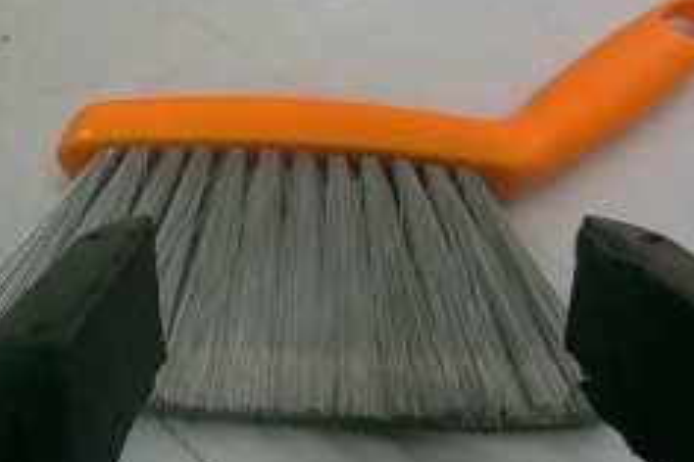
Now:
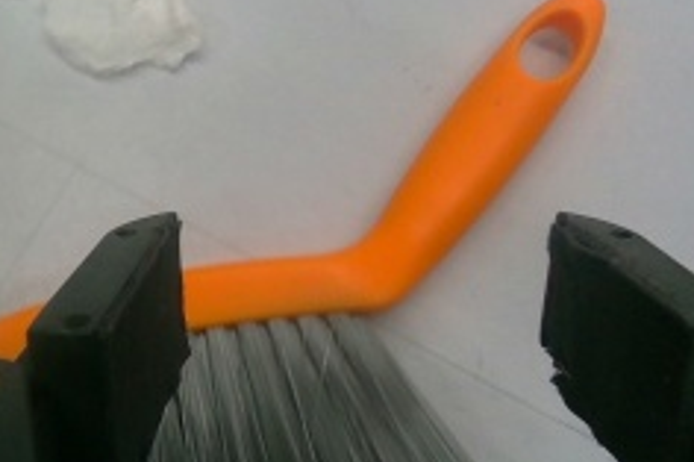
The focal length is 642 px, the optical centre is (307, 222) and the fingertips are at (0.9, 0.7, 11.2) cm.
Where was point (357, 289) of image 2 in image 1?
[499, 149]
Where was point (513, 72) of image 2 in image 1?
[655, 24]
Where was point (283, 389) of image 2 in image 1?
[397, 225]
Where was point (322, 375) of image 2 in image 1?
[441, 220]
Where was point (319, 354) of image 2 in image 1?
[441, 202]
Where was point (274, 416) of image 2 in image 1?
[385, 243]
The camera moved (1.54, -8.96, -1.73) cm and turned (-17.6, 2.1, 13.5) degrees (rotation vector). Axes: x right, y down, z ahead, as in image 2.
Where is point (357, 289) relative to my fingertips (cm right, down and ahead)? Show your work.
Same point in image 1: (499, 149)
Lens distortion: small
Corrected for the turn = (499, 149) rotated by (17.6, -2.1, -13.5) degrees = (442, -107)
Disparity in y = -107 - 289 = -396 px
Pixels from centre = -107 - 222 = -329 px
Depth = (focal length × move down - pixels from centre × move ahead) / disparity = (642 × (-8.96) - (-329) × (-1.73)) / (-396) = (-5752.32 - 569.17) / (-396) = -6321.49 / (-396) = 16.0 cm
Right of the camera = (x - centre x) × depth / focal length = (357 - 307) × 16.0 / 642 = 1.2 cm
Down from the camera = (y - centre y) × depth / focal length = (289 - 222) × 16.0 / 642 = 1.7 cm
Offset = (right, down, depth) - fingertips = (1.2, 1.7, 16.0) - (0.9, 0.7, 11.2) = (0.3, 1.0, 4.8) cm
Between the fingers? no
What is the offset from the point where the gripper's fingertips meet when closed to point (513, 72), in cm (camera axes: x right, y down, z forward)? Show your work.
Same point in image 1: (655, 24)
Lens distortion: small
Corrected for the turn = (655, 24) rotated by (17.6, -2.1, -13.5) degrees = (596, -307)
Disparity in y = -307 - 72 = -379 px
Pixels from centre = -307 - 222 = -529 px
Depth = (focal length × move down - pixels from centre × move ahead) / disparity = (642 × (-8.96) - (-529) × (-1.73)) / (-379) = (-5752.32 - 915.17) / (-379) = -6667.49 / (-379) = 17.6 cm
Right of the camera = (x - centre x) × depth / focal length = (513 - 307) × 17.6 / 642 = 5.6 cm
Down from the camera = (y - centre y) × depth / focal length = (72 - 222) × 17.6 / 642 = -4.1 cm
Offset = (right, down, depth) - fingertips = (5.6, -4.1, 17.6) - (0.9, 0.7, 11.2) = (4.7, -4.8, 6.4) cm
Between the fingers? no
